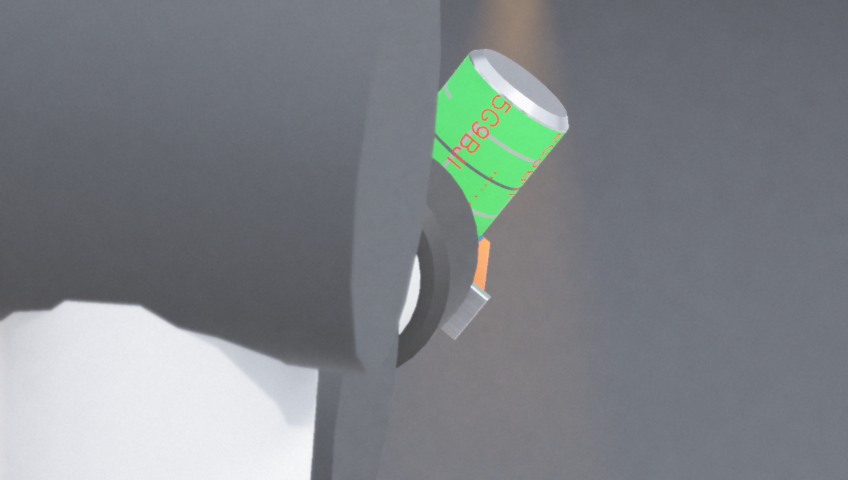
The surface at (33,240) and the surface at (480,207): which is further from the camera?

surface at (480,207)

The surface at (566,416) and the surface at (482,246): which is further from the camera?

surface at (566,416)

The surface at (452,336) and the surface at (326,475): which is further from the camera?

surface at (452,336)

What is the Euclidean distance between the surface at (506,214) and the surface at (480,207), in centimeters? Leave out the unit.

187.1

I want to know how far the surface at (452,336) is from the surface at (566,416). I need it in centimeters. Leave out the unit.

156.4

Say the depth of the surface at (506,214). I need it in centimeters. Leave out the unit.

260.4

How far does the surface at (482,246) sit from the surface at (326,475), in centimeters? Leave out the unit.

30.1

